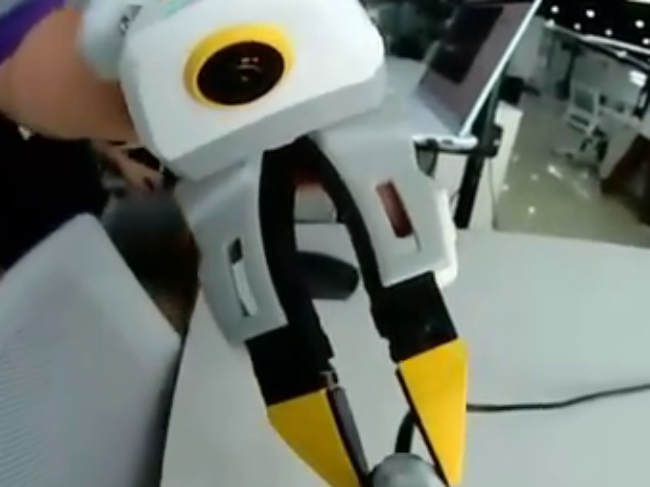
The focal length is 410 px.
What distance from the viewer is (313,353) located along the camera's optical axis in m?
0.124

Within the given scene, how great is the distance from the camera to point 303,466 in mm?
279

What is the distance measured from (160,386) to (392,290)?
307 millimetres

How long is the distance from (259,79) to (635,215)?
12.534 ft

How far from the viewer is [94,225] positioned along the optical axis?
0.320 metres

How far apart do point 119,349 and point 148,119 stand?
277 mm

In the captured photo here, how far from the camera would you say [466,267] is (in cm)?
53.1

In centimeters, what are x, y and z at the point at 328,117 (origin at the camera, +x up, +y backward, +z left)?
(4.0, -12.7, 0.0)

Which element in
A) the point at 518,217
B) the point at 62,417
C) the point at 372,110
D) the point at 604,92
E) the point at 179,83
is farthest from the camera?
the point at 604,92

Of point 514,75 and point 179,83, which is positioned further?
point 514,75

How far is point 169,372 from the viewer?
14.40 inches

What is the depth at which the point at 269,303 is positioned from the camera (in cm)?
13.0

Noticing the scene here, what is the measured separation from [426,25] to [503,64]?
186.39 inches

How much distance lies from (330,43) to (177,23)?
39 mm

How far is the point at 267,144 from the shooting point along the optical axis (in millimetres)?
131

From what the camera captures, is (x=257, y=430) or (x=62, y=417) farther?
(x=257, y=430)

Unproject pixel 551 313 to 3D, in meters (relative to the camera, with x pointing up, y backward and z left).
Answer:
(-0.082, -0.453, -0.285)

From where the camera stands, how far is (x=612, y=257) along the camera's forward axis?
23.55 inches

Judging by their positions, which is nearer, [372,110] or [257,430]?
[372,110]

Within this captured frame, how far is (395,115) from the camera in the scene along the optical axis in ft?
0.450

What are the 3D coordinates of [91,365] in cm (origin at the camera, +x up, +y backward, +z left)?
(-8.5, -27.5, 19.0)

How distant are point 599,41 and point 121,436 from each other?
6165 millimetres

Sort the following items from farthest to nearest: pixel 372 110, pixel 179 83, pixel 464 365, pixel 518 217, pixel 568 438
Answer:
pixel 518 217
pixel 568 438
pixel 372 110
pixel 464 365
pixel 179 83
